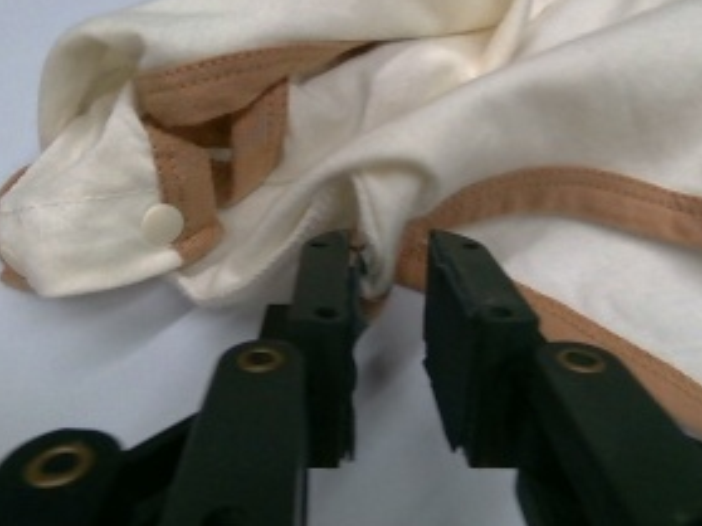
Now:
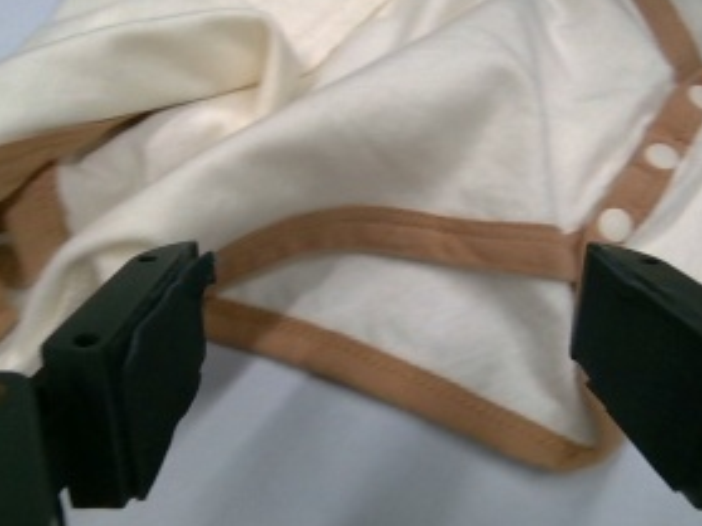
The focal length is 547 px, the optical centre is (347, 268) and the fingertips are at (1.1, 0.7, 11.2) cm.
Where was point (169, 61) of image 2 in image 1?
out of view
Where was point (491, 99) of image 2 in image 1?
out of view
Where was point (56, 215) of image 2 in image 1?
[279, 134]
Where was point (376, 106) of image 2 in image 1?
[650, 60]
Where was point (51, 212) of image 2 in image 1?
[276, 131]
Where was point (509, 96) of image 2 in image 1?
out of view
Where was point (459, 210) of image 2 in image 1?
[699, 187]
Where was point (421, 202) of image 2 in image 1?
[653, 174]
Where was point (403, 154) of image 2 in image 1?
[659, 118]
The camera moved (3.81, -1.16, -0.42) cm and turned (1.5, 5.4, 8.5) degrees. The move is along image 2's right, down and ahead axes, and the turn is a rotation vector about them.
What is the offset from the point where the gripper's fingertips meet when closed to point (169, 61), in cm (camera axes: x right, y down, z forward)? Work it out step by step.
Same point in image 1: out of view, so can't triangulate
Depth ≈ 13.8 cm
Right of the camera = (x - centre x) × depth / focal length = (169 - 347) × 13.8 / 547 = -4.5 cm
Down from the camera = (y - centre y) × depth / focal length = (61 - 268) × 13.8 / 547 = -5.2 cm
Offset = (right, down, depth) - fingertips = (-4.5, -5.2, 13.8) - (1.1, 0.7, 11.2) = (-5.6, -5.9, 2.6) cm
Would closing now pinch that exact spot? no
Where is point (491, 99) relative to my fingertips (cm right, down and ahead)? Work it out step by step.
Same point in image 1: out of view, so can't triangulate
Depth ≈ 13.7 cm
Right of the camera = (x - centre x) × depth / focal length = (491 - 347) × 13.7 / 547 = 3.6 cm
Down from the camera = (y - centre y) × depth / focal length = (99 - 268) × 13.7 / 547 = -4.2 cm
Offset = (right, down, depth) - fingertips = (3.6, -4.2, 13.7) - (1.1, 0.7, 11.2) = (2.5, -4.9, 2.5) cm
Would closing now pinch that exact spot? no
